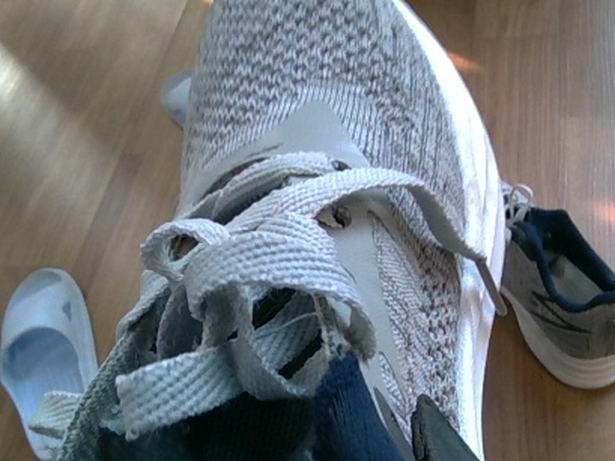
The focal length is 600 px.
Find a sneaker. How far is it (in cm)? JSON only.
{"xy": [578, 325], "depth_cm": 49.9}
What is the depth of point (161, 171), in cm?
78.3
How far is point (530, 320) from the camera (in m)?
0.54
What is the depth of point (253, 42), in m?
0.18
